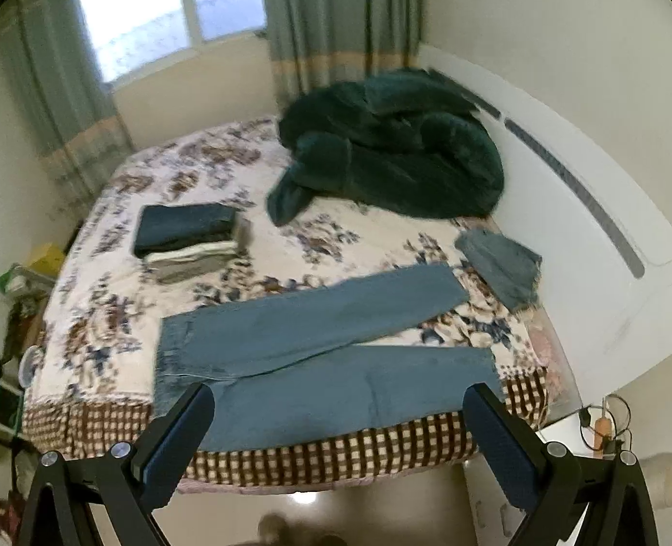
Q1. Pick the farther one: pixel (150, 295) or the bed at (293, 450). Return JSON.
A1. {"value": "pixel (150, 295)"}

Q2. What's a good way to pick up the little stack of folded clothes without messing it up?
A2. Support it from underneath, keeping it level.

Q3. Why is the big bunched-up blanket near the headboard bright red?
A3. It's not red; it's dark green.

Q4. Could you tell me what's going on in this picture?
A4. Two black gripper arms reach over a bed in a bedroom, where clothes are laid out and stacked near a bunched-up dark green blanket.

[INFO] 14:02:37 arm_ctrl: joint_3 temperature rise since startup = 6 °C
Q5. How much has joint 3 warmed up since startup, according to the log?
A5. Joint 3 has warmed up by 6 °C since startup.

